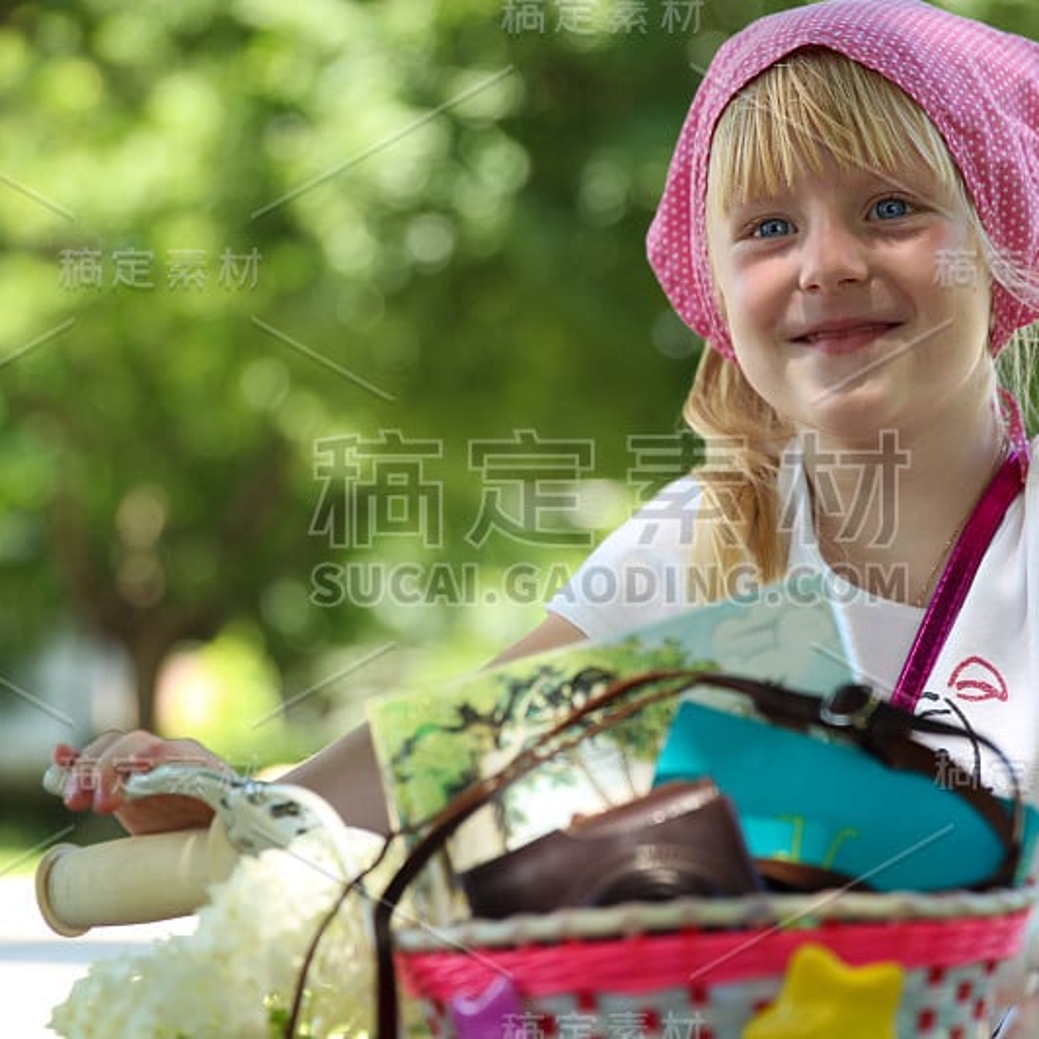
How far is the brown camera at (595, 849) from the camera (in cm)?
171.9
